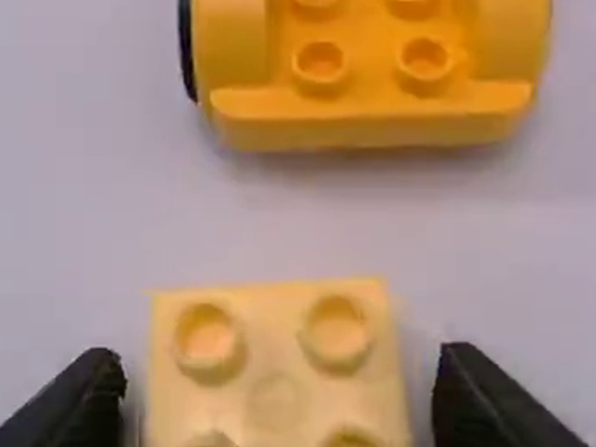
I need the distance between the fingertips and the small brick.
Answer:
Approximately 1.3 cm
